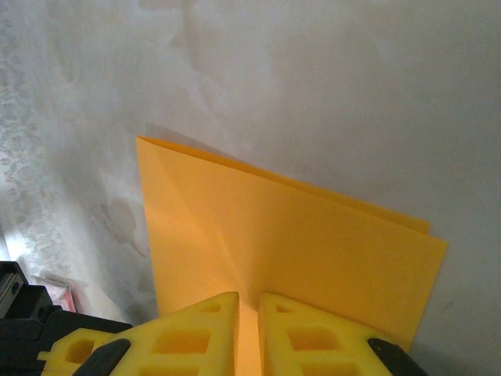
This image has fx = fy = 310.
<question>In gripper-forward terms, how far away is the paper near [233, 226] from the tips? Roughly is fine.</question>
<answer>1cm</answer>
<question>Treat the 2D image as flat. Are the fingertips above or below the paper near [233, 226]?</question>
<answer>below</answer>
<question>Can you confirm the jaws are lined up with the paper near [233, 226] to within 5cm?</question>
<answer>yes</answer>
